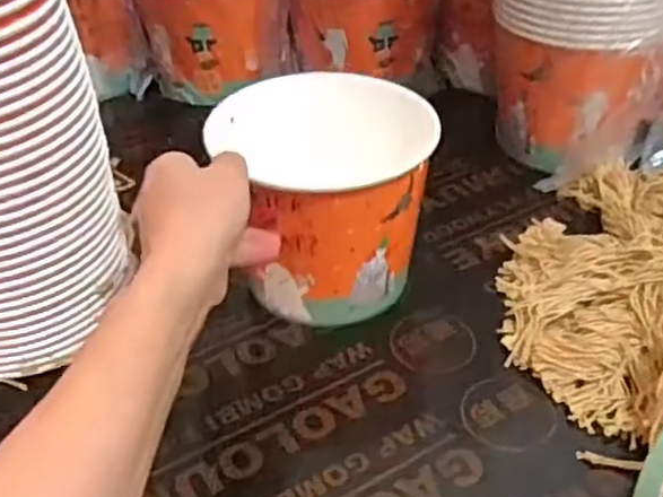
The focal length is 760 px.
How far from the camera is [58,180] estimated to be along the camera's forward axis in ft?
1.73

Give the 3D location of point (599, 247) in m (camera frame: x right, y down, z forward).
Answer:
(0.208, 0.000, 0.582)

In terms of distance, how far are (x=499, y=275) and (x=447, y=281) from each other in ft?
0.14

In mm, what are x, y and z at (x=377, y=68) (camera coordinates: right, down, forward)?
(50, -190, 815)

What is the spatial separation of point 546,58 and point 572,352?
27.2 cm

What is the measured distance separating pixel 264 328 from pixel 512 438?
20.1 centimetres

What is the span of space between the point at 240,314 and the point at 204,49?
36.6 centimetres

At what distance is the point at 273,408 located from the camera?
51.7 cm

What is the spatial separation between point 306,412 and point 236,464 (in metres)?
0.06

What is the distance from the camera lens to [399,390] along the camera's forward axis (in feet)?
1.71

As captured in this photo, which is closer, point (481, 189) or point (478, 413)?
point (478, 413)

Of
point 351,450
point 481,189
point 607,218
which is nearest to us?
point 351,450

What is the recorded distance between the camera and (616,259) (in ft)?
1.84

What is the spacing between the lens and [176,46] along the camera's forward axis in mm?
837

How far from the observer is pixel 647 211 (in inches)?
25.11

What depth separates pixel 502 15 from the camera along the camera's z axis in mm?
669

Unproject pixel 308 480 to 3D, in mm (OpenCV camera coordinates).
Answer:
(-14, 146, 466)

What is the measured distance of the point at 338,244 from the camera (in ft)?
1.71

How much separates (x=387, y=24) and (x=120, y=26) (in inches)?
11.97

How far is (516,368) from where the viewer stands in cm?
53.0

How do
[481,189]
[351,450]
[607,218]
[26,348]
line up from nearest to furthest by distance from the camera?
[351,450], [26,348], [607,218], [481,189]
